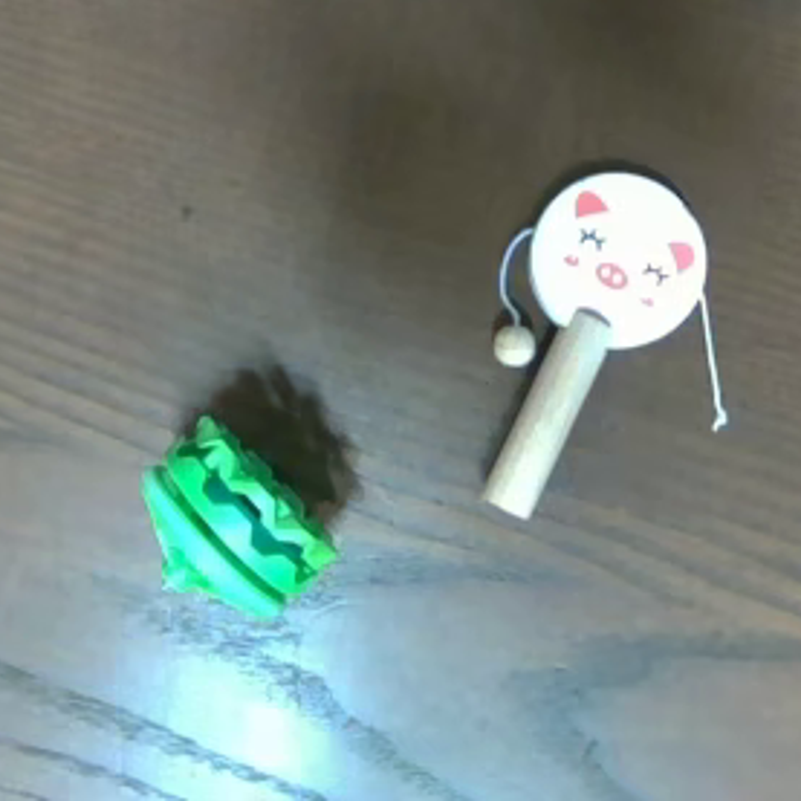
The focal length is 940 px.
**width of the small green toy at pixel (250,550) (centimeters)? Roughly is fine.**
5

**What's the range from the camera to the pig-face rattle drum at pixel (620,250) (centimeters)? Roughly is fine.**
27

